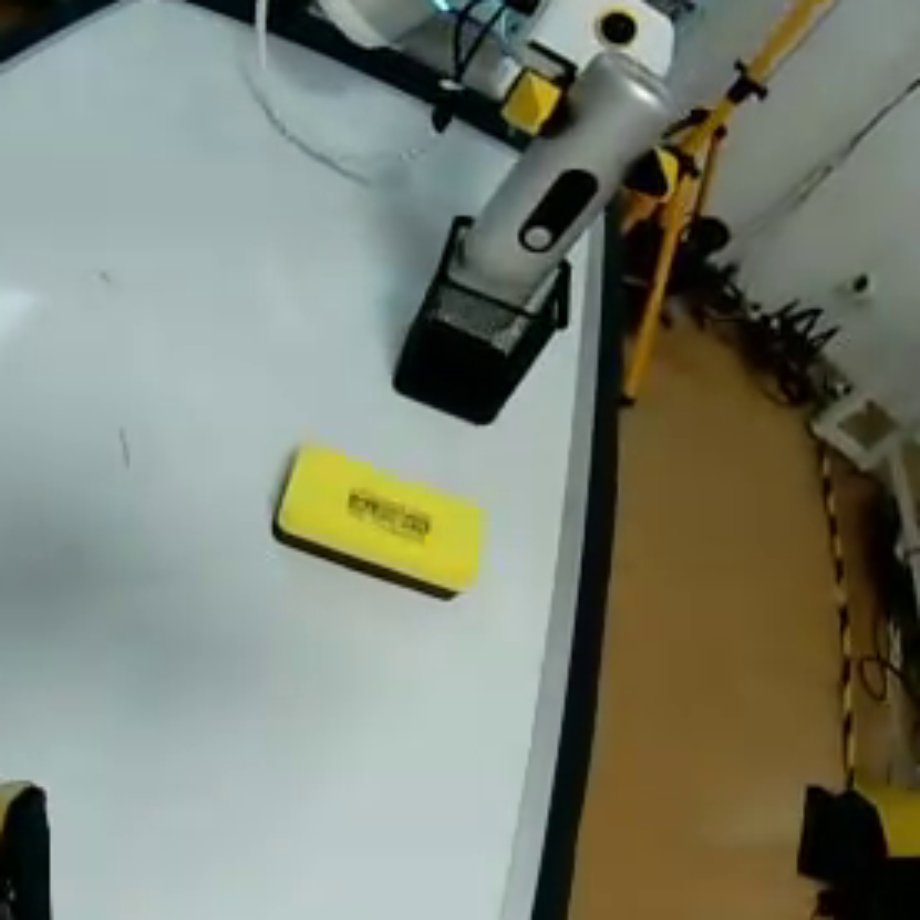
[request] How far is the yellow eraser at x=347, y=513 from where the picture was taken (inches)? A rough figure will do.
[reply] 14 in
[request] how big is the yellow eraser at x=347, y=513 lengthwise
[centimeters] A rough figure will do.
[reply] 11 cm
